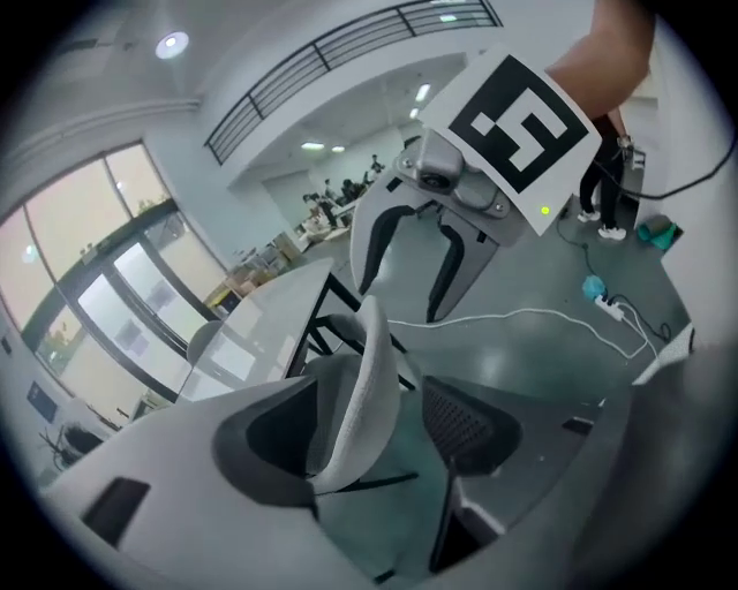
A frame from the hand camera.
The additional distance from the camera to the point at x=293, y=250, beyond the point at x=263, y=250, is 4 feet.
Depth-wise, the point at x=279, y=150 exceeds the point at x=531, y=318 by 8 feet.
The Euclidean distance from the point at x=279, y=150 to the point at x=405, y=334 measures 16 feet.
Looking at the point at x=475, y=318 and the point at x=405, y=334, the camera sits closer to the point at x=475, y=318.
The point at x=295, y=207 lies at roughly 18 feet from the camera.
